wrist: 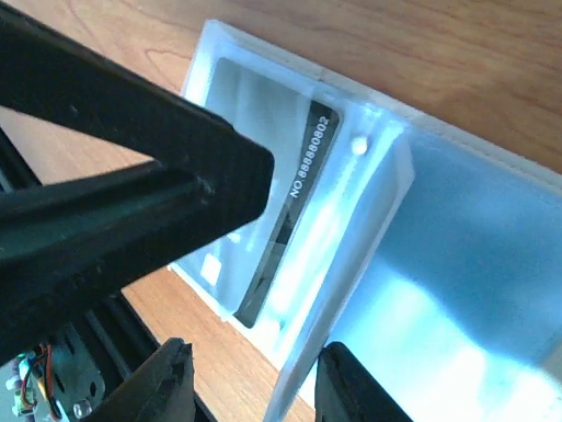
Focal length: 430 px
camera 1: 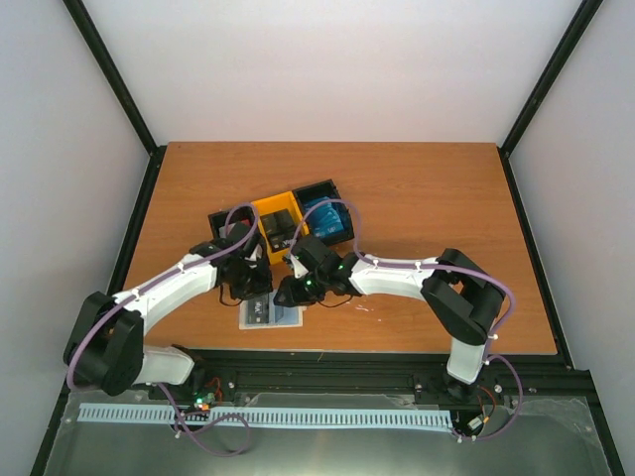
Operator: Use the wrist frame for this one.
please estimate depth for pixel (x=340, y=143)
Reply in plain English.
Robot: 131 mm from the camera.
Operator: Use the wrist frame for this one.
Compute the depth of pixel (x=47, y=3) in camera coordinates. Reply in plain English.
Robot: It's roughly 252 mm from the lens.
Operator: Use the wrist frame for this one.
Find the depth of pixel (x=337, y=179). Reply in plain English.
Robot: Looks like 133 mm.
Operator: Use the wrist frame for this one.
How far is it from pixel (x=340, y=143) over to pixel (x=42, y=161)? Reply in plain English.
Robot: The distance is about 232 mm.
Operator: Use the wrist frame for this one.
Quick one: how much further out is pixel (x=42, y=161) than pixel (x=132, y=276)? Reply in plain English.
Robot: 201 mm farther.
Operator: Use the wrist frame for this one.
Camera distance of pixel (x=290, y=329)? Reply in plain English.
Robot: 153 mm from the camera.
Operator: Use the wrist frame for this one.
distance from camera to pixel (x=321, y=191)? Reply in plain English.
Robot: It's about 136 mm away.
